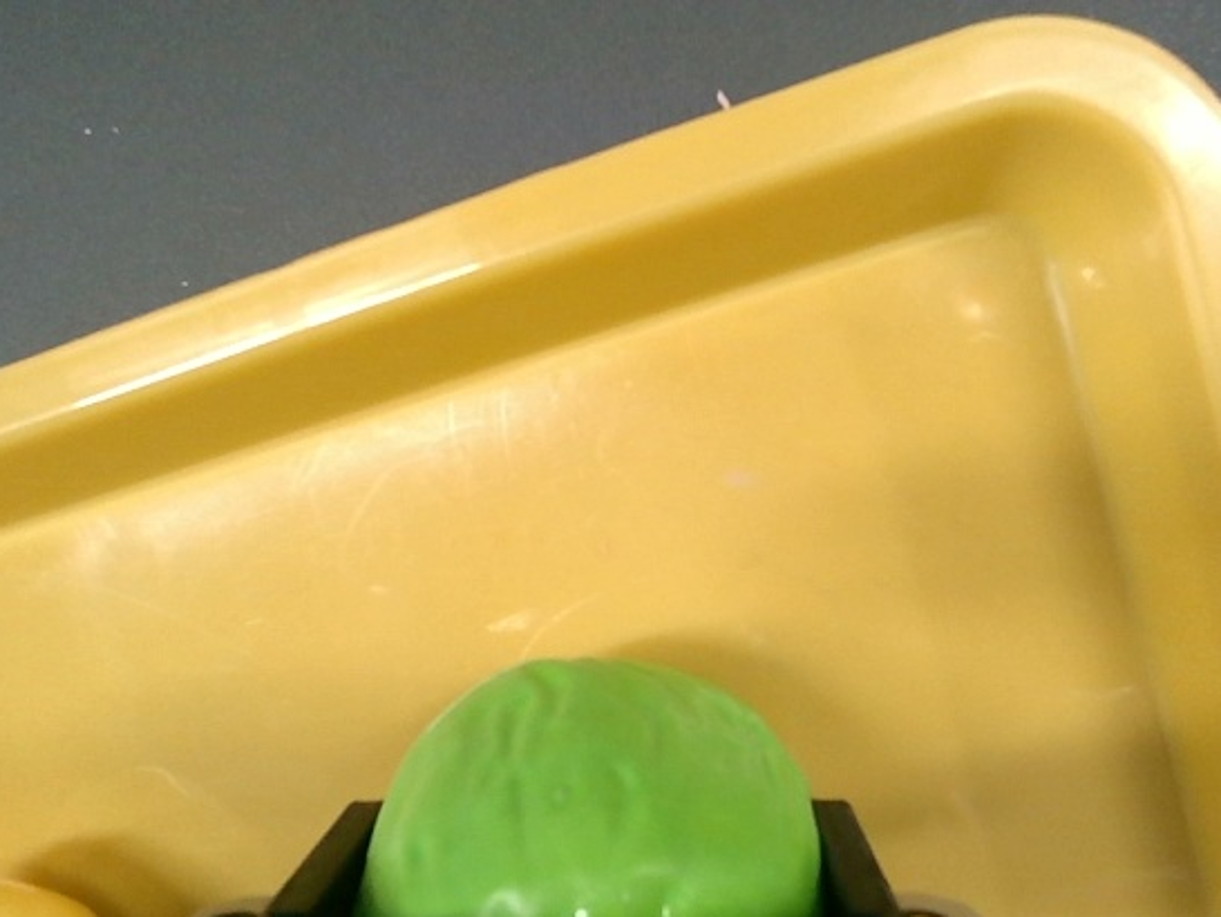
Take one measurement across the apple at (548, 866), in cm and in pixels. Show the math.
True span: about 6.6 cm
Opposite edges: (365, 866), (819, 866)
Apparent span = 819 - 365 = 454 px
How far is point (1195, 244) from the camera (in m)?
0.138
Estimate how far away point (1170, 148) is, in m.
0.137
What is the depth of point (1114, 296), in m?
0.156
